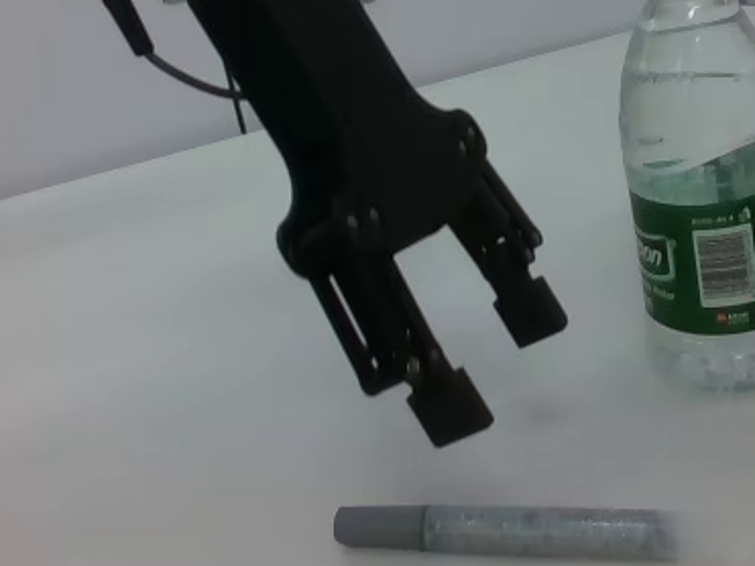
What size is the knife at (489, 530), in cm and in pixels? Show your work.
True size ≈ 11.4 cm
Edges: (332, 526), (674, 536)
Apparent size = √((674 − 332)² + (536 − 526)²) = 342 px
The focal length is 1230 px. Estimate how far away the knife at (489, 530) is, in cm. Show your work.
Distance from the camera = focal length × true size ÷ apparent size = 1230 × 11.4 ÷ 342 = 41.0 cm
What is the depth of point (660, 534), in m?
0.39
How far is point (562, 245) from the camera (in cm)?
61.6
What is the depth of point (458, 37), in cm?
91.6
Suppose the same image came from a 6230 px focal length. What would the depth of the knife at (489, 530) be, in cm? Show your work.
Distance from the camera = focal length × true size ÷ apparent size = 6230 × 11.4 ÷ 342 = 207.7 cm
